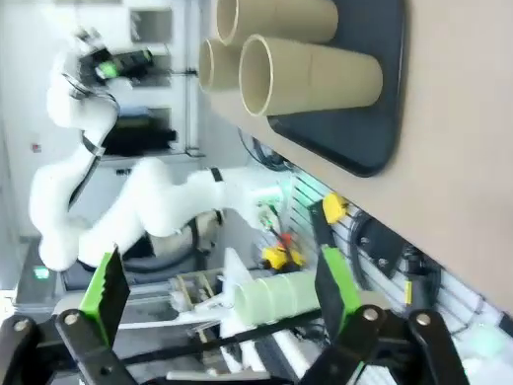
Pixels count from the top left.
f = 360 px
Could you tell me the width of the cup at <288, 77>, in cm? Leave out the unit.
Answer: 7.3
